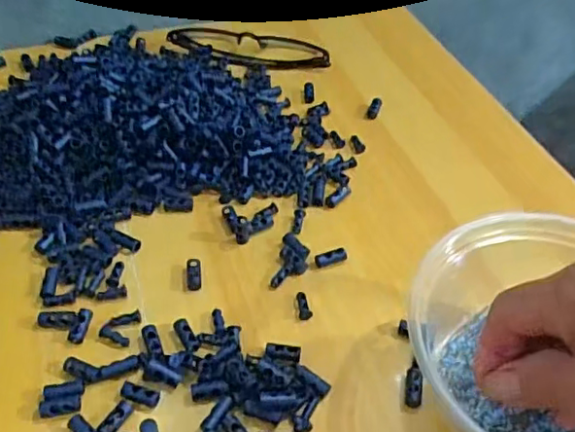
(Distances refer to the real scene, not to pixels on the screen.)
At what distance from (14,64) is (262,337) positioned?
0.320 metres

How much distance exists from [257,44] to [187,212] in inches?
7.65

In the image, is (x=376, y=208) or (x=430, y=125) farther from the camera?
(x=430, y=125)

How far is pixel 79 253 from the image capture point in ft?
1.132

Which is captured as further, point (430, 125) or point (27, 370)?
point (430, 125)

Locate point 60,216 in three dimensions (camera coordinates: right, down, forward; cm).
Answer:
(-13.6, 0.0, 35.9)

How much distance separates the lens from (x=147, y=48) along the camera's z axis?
497 millimetres

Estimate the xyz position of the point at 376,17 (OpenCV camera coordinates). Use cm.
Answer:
(8.1, -18.2, 54.6)

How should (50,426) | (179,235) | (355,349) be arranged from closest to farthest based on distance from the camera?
(50,426)
(355,349)
(179,235)

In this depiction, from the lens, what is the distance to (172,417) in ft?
0.927

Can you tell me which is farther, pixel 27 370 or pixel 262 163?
pixel 262 163

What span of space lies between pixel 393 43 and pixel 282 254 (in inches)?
10.29

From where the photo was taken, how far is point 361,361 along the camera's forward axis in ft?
1.013

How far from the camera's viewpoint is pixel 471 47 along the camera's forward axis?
0.670 m

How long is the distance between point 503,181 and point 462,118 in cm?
7.1

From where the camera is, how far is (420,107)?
1.516ft

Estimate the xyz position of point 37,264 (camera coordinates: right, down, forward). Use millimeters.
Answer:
(-143, 28, 341)

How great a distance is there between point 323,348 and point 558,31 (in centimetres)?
57.6

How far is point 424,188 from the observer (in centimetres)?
39.8

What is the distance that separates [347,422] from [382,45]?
1.134 feet

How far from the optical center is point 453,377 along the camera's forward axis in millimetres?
296

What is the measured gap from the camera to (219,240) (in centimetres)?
36.3

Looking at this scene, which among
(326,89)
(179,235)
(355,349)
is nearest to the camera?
(355,349)
